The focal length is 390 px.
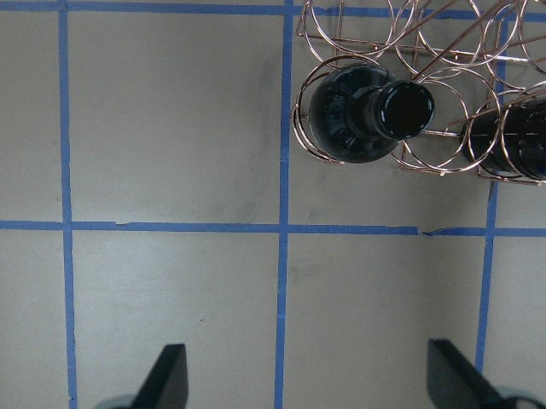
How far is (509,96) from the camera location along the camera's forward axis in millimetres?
436

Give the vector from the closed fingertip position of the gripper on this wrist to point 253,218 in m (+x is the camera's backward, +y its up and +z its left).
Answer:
(-0.287, 0.041, 0.038)

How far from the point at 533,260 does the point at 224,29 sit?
43.7cm

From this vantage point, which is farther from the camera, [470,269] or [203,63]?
[470,269]

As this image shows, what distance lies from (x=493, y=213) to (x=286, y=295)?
0.838 ft

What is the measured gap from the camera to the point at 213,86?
43.0cm

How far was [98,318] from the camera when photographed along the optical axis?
456 mm

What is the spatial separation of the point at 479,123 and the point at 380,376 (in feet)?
1.006

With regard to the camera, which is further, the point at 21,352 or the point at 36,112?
the point at 21,352

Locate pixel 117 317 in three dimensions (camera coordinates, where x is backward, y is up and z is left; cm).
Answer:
(-45.7, -13.4, 18.6)

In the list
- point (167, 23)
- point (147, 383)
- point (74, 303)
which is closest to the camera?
point (147, 383)

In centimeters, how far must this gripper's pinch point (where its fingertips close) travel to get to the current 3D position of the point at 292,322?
31.2

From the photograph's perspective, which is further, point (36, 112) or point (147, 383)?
point (36, 112)

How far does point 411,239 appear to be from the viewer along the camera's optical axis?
1.483 feet

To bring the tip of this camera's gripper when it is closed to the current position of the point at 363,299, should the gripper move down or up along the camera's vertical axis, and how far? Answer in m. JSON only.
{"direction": "down", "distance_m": 0.054}

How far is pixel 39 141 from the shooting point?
17.08 inches

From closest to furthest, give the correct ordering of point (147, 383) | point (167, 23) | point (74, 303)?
1. point (147, 383)
2. point (167, 23)
3. point (74, 303)

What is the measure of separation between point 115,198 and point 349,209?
0.263 meters

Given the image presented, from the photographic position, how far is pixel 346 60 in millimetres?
427

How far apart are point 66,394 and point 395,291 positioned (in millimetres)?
407

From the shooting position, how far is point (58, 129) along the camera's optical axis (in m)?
0.433

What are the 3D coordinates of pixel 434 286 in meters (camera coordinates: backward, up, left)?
(-0.459, -0.099, -0.182)

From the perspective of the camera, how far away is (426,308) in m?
0.461

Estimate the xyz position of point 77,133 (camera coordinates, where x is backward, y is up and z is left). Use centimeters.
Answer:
(-43.3, 7.6, 22.1)

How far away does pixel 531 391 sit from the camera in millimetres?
475

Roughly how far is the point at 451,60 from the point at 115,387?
0.536 m

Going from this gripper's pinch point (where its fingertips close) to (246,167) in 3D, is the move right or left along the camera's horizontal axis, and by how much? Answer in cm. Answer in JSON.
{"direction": "left", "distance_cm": 4.5}
